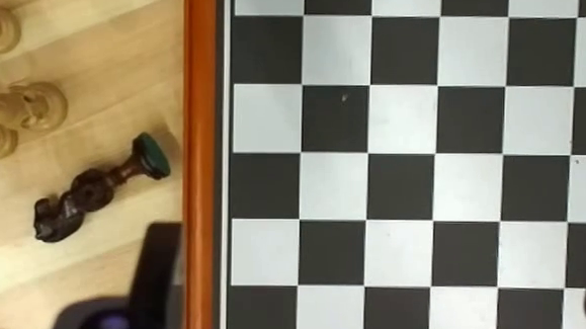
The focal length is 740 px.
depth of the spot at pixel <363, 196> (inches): 17.3
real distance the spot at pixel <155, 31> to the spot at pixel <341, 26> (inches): 4.4
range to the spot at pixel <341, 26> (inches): 17.0
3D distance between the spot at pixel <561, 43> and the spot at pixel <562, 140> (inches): 2.2
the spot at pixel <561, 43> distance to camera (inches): 17.3
